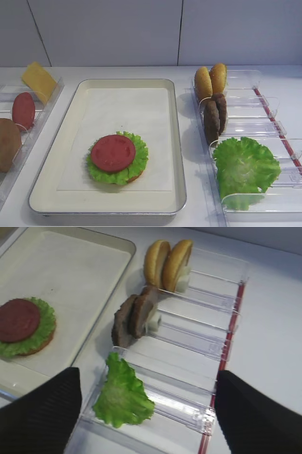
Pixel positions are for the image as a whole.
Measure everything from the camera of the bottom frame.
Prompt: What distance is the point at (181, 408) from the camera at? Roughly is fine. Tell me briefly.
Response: 0.36 m, roughly.

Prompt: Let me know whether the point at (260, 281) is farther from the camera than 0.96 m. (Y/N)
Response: N

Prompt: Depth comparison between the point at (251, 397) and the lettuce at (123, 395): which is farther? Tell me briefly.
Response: The lettuce at (123, 395), by depth.

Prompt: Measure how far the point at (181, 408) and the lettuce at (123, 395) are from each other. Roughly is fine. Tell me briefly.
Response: About 0.10 m.

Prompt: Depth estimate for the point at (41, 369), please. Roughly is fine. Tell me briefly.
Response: Its depth is about 0.39 m.

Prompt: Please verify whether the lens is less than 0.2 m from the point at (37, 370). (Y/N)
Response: N

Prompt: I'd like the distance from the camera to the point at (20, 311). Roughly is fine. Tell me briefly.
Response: Somewhere near 0.41 m.

